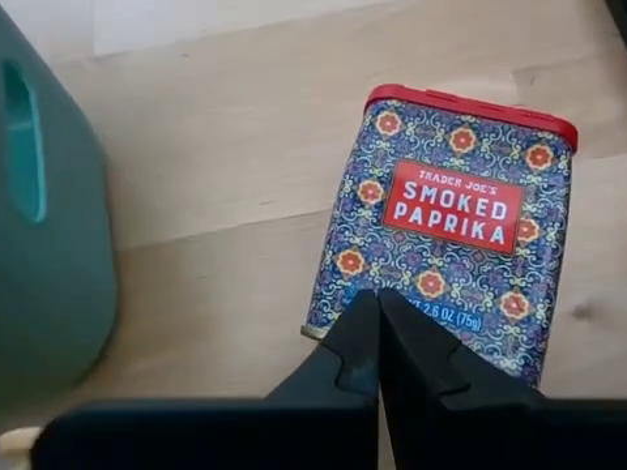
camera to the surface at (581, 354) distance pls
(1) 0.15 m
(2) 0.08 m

1

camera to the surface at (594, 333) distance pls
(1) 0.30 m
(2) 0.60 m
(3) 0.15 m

3

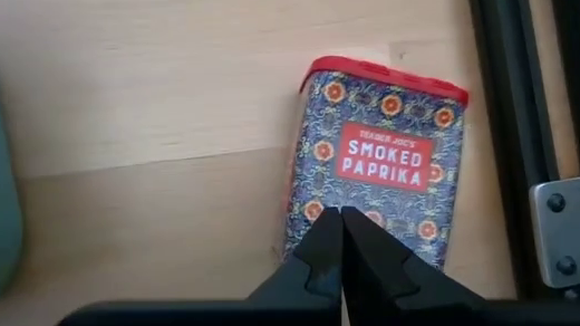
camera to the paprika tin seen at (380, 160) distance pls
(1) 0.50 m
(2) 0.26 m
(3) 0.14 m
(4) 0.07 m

3

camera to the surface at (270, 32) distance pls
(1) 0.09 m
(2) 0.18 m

2

